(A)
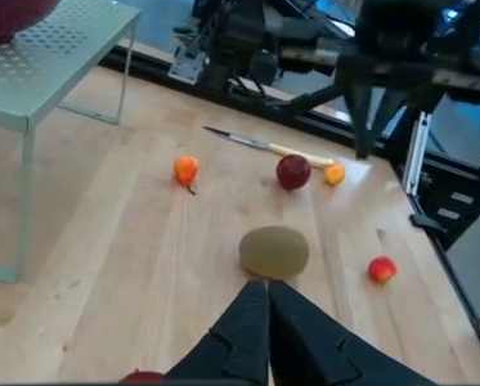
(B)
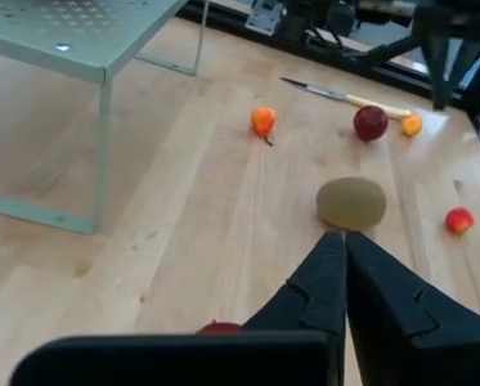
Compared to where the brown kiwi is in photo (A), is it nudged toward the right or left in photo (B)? Right.
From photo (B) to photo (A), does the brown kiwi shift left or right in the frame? Left.
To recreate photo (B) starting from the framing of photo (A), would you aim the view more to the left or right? Left.
